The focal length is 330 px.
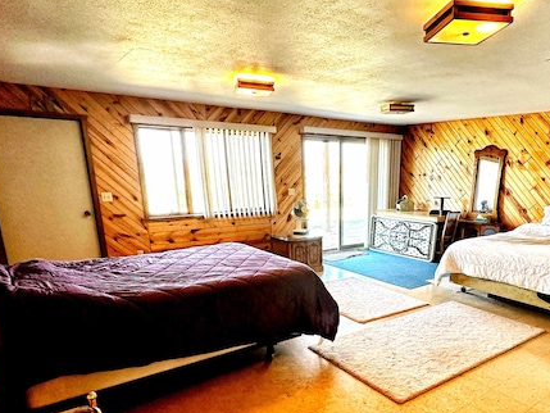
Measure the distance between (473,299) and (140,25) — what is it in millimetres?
4082

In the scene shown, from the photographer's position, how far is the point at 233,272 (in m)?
2.54

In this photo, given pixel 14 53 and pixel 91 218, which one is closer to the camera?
pixel 14 53

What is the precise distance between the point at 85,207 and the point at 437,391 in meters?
3.86

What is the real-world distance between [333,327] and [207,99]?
3.01 m

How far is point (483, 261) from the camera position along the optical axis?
3.54 m

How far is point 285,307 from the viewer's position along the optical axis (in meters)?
2.46

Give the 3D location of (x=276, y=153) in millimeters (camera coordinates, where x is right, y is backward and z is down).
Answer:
(36, -5104, -772)

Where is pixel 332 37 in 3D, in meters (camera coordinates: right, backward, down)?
(0.37, -2.14, -1.03)

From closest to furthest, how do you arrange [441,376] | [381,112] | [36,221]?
1. [441,376]
2. [36,221]
3. [381,112]

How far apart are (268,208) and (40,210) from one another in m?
2.76

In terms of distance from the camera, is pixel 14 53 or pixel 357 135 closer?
pixel 14 53

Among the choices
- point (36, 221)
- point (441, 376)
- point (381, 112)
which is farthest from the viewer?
point (381, 112)

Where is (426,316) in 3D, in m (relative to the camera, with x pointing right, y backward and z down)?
(1.55, -3.22, 1.13)

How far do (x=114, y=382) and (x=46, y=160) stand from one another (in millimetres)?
2632

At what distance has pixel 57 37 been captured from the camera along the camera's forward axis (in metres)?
2.23

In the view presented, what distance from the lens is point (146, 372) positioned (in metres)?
2.09

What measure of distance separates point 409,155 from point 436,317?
3977 mm

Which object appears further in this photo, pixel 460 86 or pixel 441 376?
pixel 460 86

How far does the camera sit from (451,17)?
156 cm

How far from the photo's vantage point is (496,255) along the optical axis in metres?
3.43

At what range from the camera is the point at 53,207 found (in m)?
3.67

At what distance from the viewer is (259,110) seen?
4.91 m
